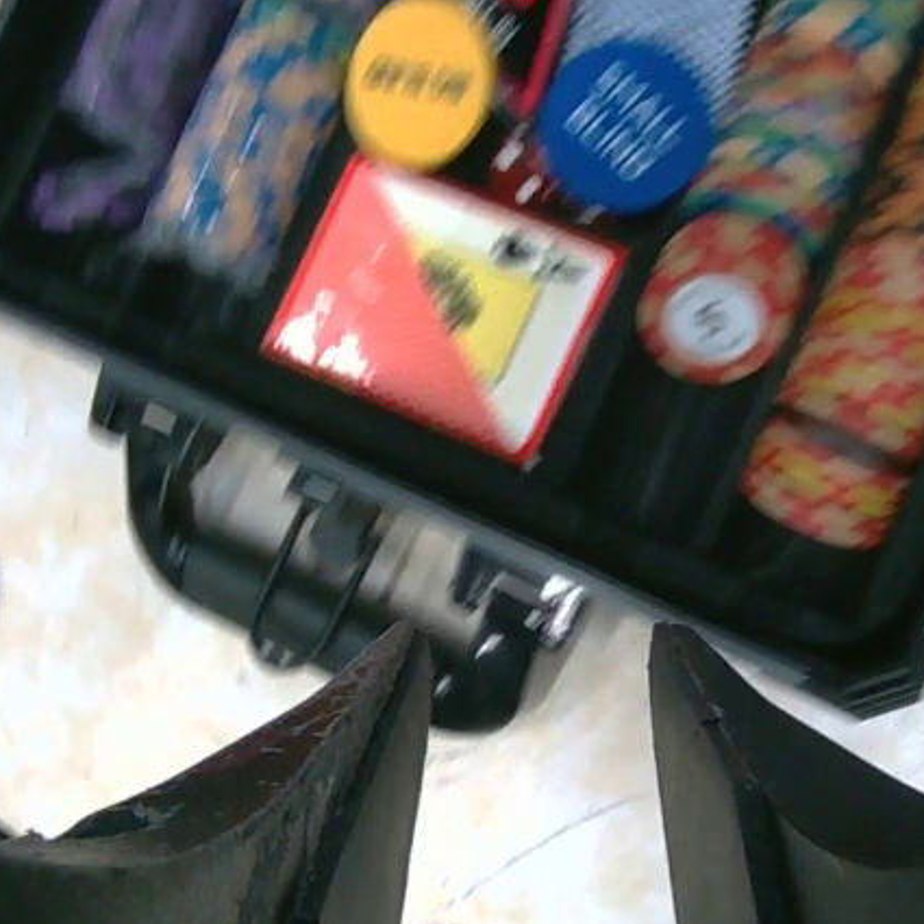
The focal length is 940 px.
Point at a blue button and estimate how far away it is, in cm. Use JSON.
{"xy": [627, 131], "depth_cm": 26.3}
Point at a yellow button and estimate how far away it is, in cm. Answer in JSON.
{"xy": [422, 66], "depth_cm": 27.0}
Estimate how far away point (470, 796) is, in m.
0.286
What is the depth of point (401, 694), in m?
0.113
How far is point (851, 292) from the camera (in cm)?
24.0
